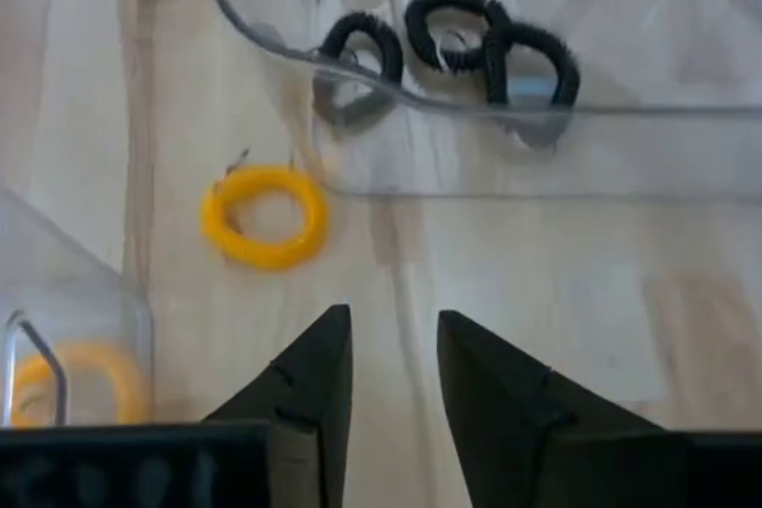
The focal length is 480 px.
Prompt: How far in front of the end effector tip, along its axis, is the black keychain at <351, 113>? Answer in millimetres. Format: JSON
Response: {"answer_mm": 140}

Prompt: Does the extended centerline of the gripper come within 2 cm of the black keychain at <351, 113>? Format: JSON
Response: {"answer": false}

